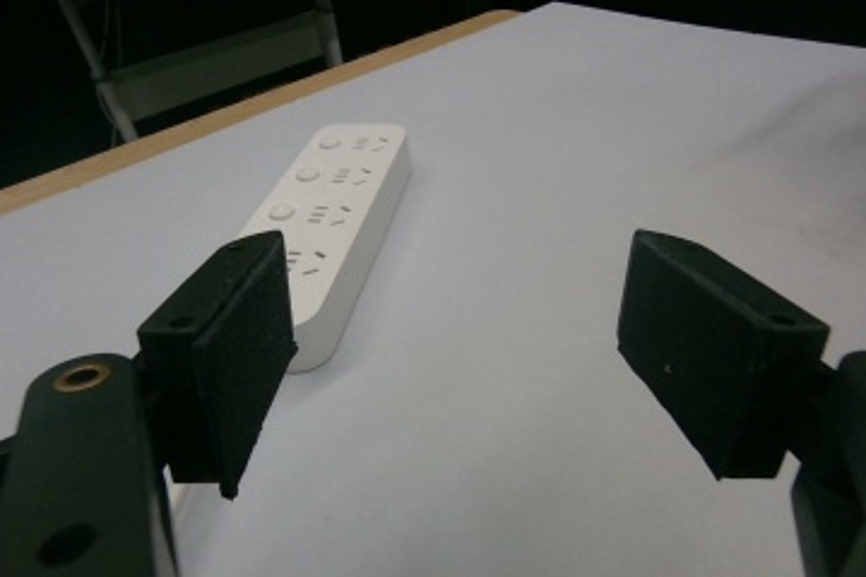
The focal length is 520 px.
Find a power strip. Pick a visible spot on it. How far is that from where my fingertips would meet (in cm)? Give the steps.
Where the fingertips would meet: at (467, 298), depth ≈ 11.2 cm
Power strip: at (330, 217), depth ≈ 29.8 cm
Forward = object depth - fingertip depth = 29.8 - 11.2 = 18.6 cm
Right of the fingertips ≈ -6.2 cm
Down from the fingertips ≈ -4.3 cm
Straight-line distance = sqrt(forward^2 + right^2 + down^2) = sqrt(18.6^2 + (-6.2)^2 + (-4.3)^2) = 20.1 cm
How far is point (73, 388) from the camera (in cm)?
6.9
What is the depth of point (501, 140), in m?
0.420
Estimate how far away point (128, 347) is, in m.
0.274
